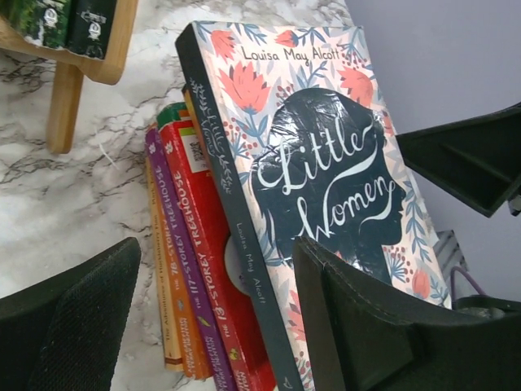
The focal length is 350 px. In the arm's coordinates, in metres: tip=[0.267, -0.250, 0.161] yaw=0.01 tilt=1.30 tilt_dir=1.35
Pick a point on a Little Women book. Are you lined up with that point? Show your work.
Little Women book: at (312, 179)
Going straight down, the gripper lands at: (93, 278)
Error right in the image ~ 0.061 m
Error up in the image ~ 0.043 m
Image right, in the arm's axes = (cos(yaw), sin(yaw)) = (cos(0.01), sin(0.01)) = (1.000, 0.010)
Image up, in the arm's axes = (-sin(yaw), cos(yaw)) = (-0.010, 1.000)
Move = error right * image right + error up * image up = 0.061 * (1.000, 0.010) + 0.043 * (-0.010, 1.000) = (0.061, 0.044) m
Goal = tip + move = (0.267, -0.250) + (0.061, 0.044) = (0.328, -0.206) m
Distance to move = sqrt(0.061**2 + 0.044**2) = 0.075 m
Lined up (within 0.02 m)? 0.075 >= 0.02, so no
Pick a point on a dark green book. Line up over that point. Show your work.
Dark green book: at (91, 18)
Going straight down, the gripper lands at: (93, 278)
Error right in the image ~ -0.062 m
Error up in the image ~ 0.088 m
Image right, in the arm's axes = (cos(yaw), sin(yaw)) = (cos(0.01), sin(0.01)) = (1.000, 0.010)
Image up, in the arm's axes = (-sin(yaw), cos(yaw)) = (-0.010, 1.000)
Move = error right * image right + error up * image up = -0.062 * (1.000, 0.010) + 0.088 * (-0.010, 1.000) = (-0.063, 0.087) m
Goal = tip + move = (0.267, -0.250) + (-0.063, 0.087) = (0.204, -0.163) m
Distance to move = sqrt((-0.063)**2 + 0.087**2) = 0.107 m
Lined up before the move (within 0.02 m)? 0.107 >= 0.02, so no
